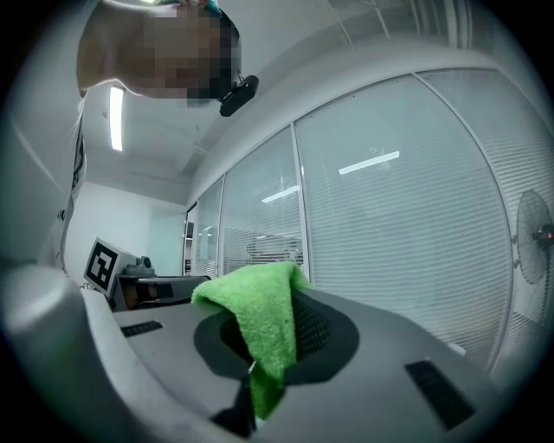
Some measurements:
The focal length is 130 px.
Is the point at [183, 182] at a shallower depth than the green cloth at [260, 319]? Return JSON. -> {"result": false}
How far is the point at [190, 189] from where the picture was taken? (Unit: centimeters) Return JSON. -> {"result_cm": 283}
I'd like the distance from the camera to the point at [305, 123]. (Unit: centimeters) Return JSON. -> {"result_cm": 88}
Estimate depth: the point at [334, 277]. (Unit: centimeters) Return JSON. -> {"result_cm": 61}
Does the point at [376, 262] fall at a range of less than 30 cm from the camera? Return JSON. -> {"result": false}
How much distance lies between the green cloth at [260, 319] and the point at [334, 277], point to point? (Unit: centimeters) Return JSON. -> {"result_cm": 67}
